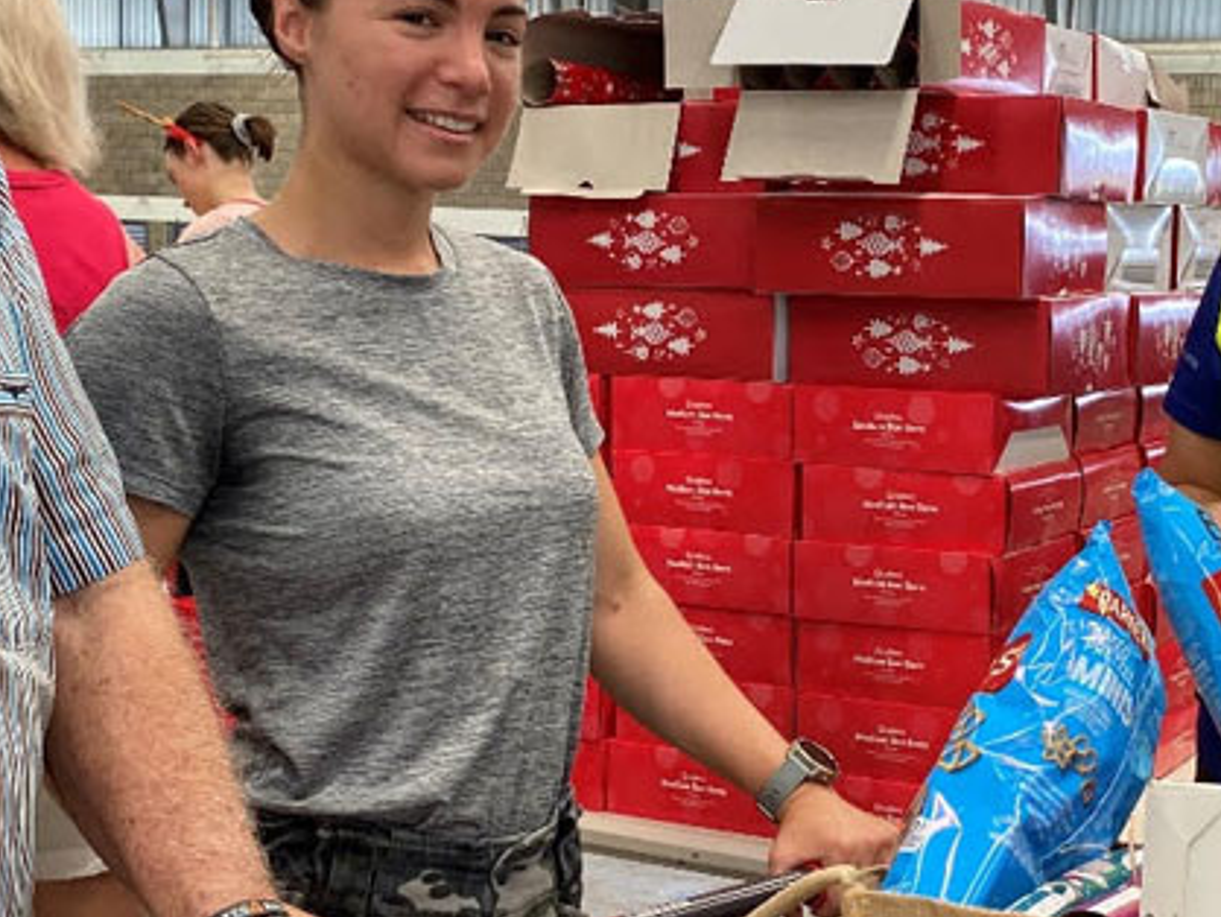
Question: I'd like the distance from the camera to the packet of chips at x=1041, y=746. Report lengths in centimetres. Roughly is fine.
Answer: Somewhere near 175cm.

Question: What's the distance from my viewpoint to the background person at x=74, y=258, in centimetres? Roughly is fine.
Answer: 339cm.

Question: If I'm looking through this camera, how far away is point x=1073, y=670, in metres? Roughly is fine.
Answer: Roughly 1.79m from the viewpoint.

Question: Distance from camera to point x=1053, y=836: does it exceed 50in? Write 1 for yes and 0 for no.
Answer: 1

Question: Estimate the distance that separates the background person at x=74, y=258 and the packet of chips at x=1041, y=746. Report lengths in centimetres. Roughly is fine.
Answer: Somewhere around 200cm.

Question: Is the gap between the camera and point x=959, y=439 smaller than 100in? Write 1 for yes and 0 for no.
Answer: 0

